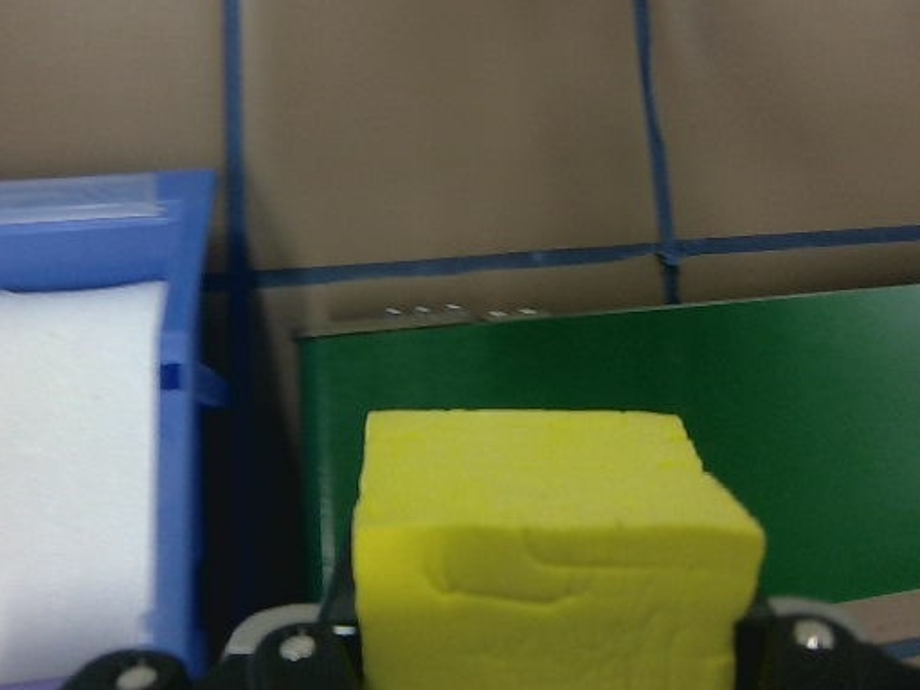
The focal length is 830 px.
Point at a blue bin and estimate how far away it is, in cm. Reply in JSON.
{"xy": [92, 231], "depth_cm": 37.8}
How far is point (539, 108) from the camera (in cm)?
49.2
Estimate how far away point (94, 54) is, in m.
0.460
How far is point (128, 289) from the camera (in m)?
0.406
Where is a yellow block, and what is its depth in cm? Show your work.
Position in the image: (550, 550)
Edges: (355, 550), (762, 550)
Span in the image = 762 - 355 = 407 px
Real span ≈ 5.7 cm
Depth = focal length × real span / span in the image = 830 × 5.7 / 407 = 11.6 cm
